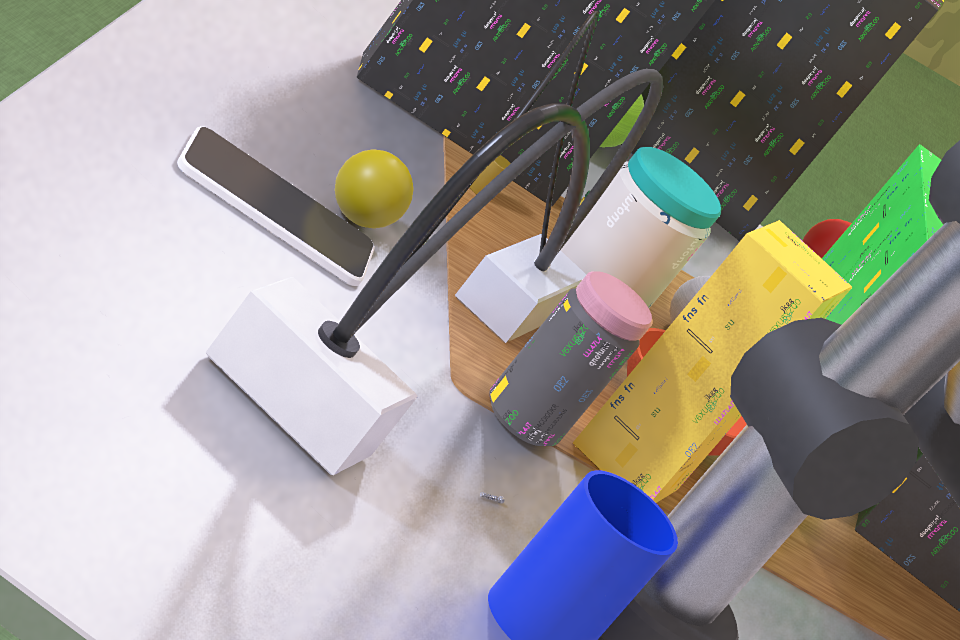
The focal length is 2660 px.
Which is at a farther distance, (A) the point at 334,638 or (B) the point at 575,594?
(B) the point at 575,594

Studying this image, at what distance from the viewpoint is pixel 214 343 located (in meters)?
1.64

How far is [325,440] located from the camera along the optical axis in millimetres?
1617

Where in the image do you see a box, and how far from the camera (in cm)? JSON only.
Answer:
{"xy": [702, 360], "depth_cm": 180.7}

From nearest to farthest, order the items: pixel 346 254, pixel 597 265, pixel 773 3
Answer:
pixel 346 254 < pixel 597 265 < pixel 773 3

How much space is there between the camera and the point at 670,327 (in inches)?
71.39

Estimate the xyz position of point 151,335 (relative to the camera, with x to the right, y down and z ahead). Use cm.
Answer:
(-20.1, 0.9, 162.5)

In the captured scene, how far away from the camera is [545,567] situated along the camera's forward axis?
159.2 cm

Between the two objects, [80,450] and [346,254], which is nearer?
[80,450]

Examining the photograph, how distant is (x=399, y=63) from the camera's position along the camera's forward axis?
2.12 meters

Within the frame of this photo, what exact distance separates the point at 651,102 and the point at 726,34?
1.804 ft

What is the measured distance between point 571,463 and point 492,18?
0.43 m

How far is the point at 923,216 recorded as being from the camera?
2067mm

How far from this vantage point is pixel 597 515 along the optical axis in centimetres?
157.0

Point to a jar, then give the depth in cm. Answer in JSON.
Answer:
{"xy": [646, 223], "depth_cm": 197.7}

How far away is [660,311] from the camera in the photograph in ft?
7.03

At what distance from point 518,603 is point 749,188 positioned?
2.790 ft

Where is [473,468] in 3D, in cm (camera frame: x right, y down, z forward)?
(-0.4, 9.8, 174.6)

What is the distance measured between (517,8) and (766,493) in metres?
0.60
